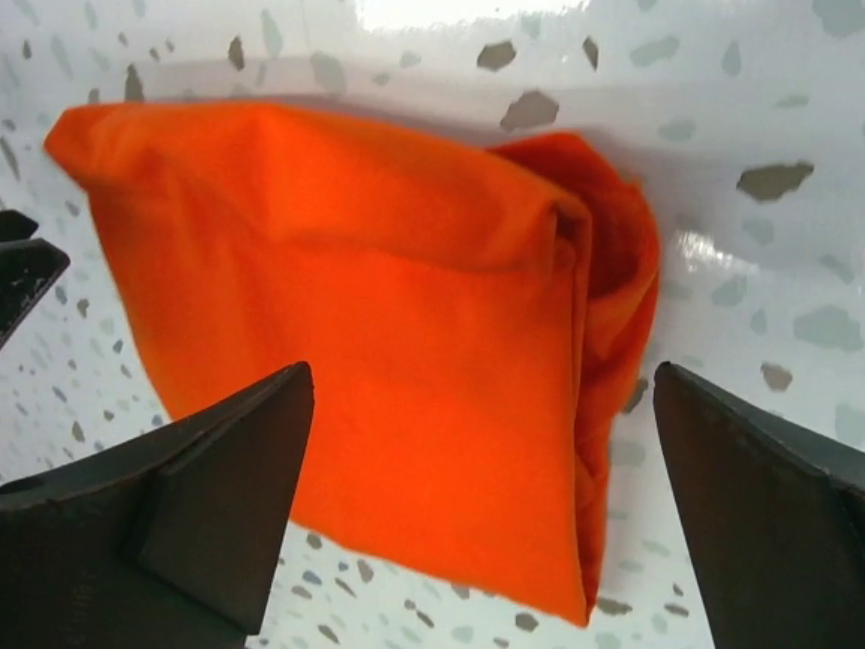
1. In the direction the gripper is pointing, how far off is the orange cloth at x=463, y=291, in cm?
approx. 4 cm
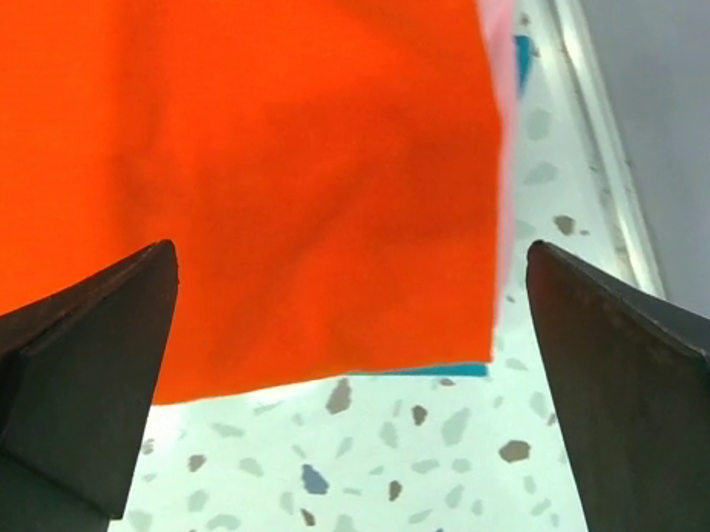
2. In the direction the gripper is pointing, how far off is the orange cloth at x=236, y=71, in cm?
approx. 11 cm
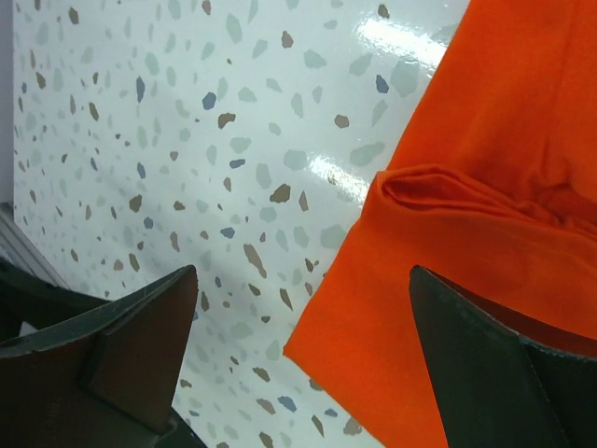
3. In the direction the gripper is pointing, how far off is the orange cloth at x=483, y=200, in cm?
approx. 4 cm
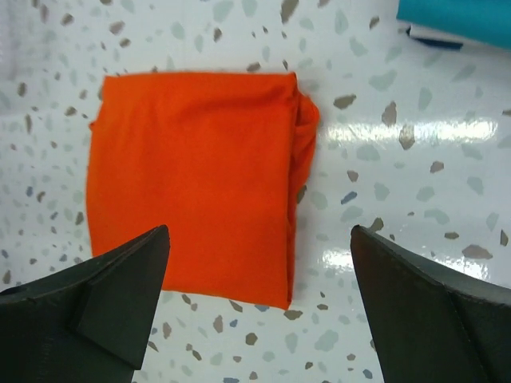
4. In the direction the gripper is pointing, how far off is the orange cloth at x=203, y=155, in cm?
approx. 14 cm
